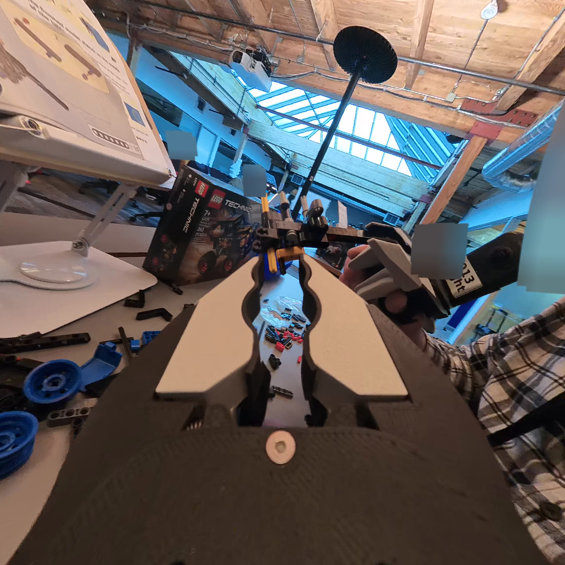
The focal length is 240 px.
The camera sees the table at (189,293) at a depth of 16.7 in.
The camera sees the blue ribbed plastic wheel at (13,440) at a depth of 5.7 in.
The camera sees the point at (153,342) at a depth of 3.1 in.
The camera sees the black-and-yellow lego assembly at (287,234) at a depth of 5.8 in.
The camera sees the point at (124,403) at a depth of 2.4 in.
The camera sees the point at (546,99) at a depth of 112.9 in.
